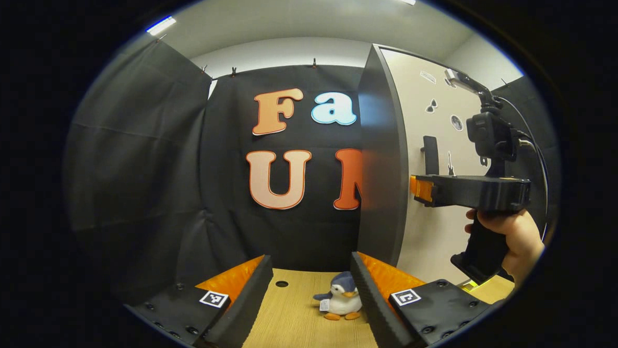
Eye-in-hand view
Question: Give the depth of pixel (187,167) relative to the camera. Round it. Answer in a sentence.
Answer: Looking through the camera, pixel (187,167) is about 67 centimeters away.

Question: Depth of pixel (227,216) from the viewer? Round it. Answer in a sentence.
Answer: From the lens, pixel (227,216) is about 79 centimeters away.

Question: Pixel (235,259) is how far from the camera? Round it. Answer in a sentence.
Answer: From the lens, pixel (235,259) is about 77 centimeters away.

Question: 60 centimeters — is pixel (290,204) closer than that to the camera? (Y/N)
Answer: N.

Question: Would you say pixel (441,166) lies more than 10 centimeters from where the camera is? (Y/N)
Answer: Y.

